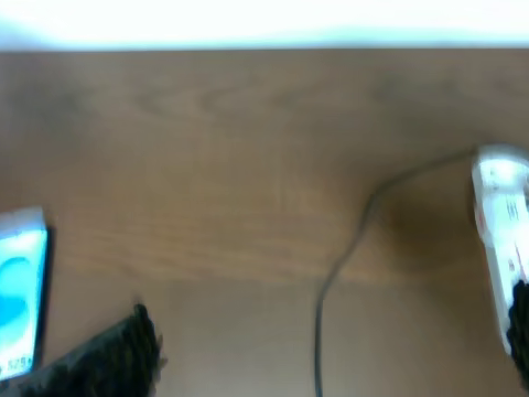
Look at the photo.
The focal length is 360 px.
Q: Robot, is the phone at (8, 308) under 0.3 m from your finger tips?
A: no
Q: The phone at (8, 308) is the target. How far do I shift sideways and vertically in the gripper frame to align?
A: 0.330 m to the left, 0.191 m down
